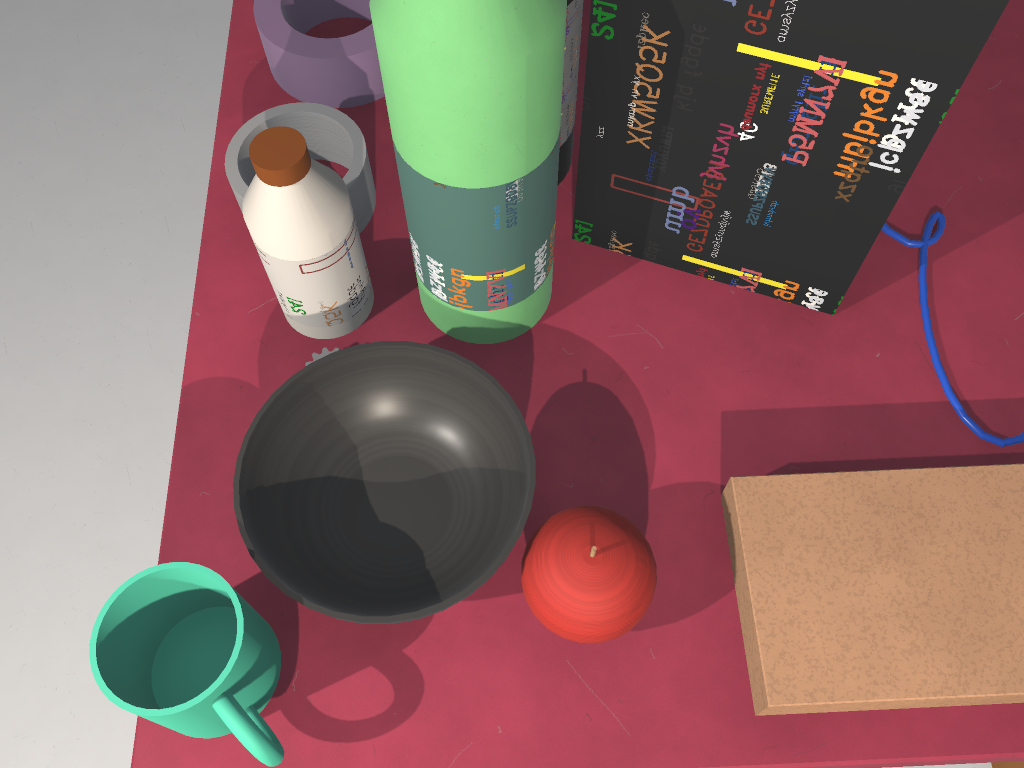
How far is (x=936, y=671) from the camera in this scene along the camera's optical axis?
47.9 centimetres

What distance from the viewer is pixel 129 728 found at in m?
1.293

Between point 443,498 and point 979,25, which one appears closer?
point 979,25

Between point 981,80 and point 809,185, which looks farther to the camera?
point 981,80

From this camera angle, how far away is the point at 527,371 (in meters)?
0.596

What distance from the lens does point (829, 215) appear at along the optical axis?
53.6 cm

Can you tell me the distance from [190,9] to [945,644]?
192.9 cm

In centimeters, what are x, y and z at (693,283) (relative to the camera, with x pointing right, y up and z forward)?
(12.1, 6.7, 62.6)

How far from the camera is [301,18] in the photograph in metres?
0.724

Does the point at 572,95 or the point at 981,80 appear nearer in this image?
the point at 572,95

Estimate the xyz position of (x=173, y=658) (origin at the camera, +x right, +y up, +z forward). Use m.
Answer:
(-0.184, -0.149, 0.512)

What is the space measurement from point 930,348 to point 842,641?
0.700 feet

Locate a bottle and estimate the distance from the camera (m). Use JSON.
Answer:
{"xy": [306, 236], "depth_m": 0.517}

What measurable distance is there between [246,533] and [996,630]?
39.2 centimetres

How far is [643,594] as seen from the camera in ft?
1.570

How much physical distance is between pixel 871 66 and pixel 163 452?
128.9cm

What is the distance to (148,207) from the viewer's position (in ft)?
5.597

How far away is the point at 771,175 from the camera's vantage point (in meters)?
0.526
